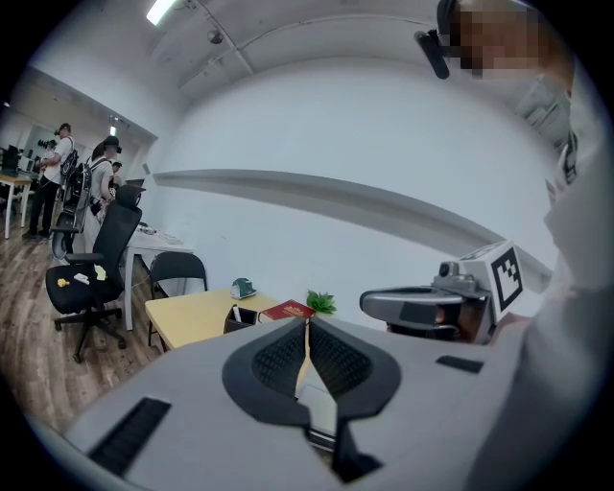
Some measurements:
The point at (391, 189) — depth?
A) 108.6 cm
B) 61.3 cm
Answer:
B)
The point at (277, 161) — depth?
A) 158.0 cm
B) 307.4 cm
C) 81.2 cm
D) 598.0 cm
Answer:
C)
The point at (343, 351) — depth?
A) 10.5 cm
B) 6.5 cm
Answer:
B)
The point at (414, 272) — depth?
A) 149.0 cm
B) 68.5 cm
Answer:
B)
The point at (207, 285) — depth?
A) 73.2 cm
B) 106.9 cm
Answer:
B)
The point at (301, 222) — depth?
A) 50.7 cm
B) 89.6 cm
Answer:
B)
